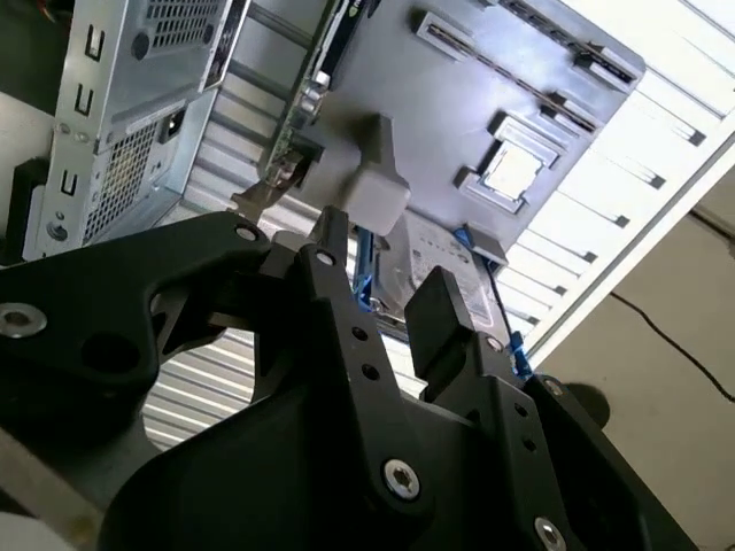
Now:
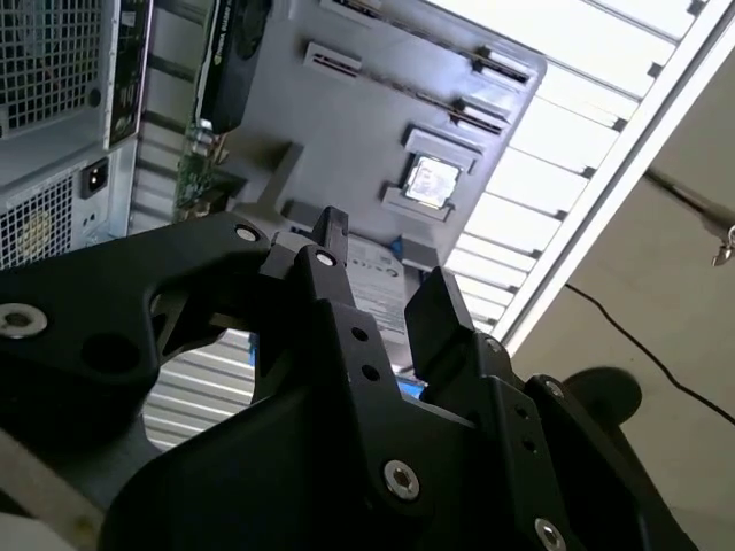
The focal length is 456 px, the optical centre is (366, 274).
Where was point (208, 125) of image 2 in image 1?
[324, 80]
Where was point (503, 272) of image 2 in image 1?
[555, 272]
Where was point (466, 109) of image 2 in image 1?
[565, 102]
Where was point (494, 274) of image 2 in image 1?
[545, 273]
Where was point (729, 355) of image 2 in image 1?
[692, 381]
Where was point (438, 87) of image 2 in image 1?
[535, 78]
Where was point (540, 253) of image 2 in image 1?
[594, 257]
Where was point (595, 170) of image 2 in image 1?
[664, 181]
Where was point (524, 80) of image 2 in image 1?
[629, 80]
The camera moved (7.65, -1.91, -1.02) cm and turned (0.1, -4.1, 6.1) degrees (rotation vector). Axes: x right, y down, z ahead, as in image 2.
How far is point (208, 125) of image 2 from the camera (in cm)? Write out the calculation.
In image 1: (324, 80)
Lens distortion: small
With the camera's turn undone = (324, 80) rotated by (-0.1, 4.1, -6.1) degrees = (337, 86)
Parallax in x = 337 − 208 = 129 px
Pixels from centre = 337 − 366 = -29 px
Depth = (focal length × move right − pixels from centre × move ahead) / parallax = (456 × 7.65 − (-29) × (-1.02)) / 129 = (3488.4 − 29.58) / 129 = 3458.82 / 129 = 26.8 cm
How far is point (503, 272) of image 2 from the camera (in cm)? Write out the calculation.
In image 1: (555, 272)
Lens distortion: small
With the camera's turn undone = (555, 272) rotated by (-0.1, 4.1, -6.1) degrees = (593, 250)
Parallax in x = 593 − 503 = 90 px
Pixels from centre = 593 − 366 = 227 px
Depth = (focal length × move right − pixels from centre × move ahead) / parallax = (456 × 7.65 − 227 × (-1.02)) / 90 = (3488.4 − (-231.54)) / 90 = 3719.94 / 90 = 41.3 cm
